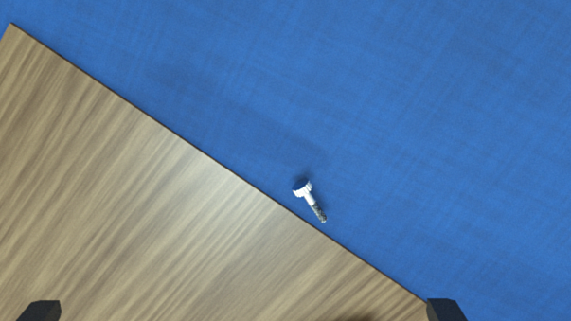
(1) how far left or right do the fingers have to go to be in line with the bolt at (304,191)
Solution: Right: 18 mm.
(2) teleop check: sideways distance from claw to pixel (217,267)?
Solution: Left: 16 mm.
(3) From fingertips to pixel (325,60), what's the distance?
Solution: 81 mm.
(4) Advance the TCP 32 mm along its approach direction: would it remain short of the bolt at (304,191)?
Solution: Yes.
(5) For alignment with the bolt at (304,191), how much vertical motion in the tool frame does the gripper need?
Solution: Up: 2 mm.
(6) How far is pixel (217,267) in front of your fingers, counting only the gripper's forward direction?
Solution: 67 mm.
